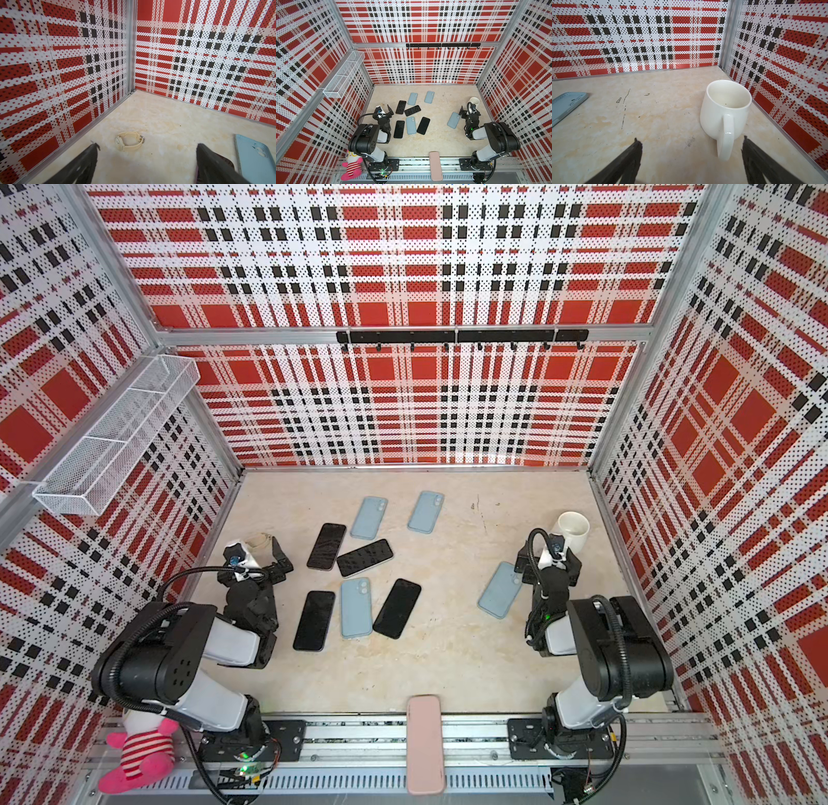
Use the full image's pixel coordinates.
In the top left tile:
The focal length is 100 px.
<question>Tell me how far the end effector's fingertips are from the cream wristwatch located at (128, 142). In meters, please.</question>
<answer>I estimate 0.199 m.</answer>
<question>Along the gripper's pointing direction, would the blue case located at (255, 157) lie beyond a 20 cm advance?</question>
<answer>Nope</answer>
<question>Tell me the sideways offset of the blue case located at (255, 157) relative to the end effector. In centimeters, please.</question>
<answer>28.1 cm to the right or so.</answer>
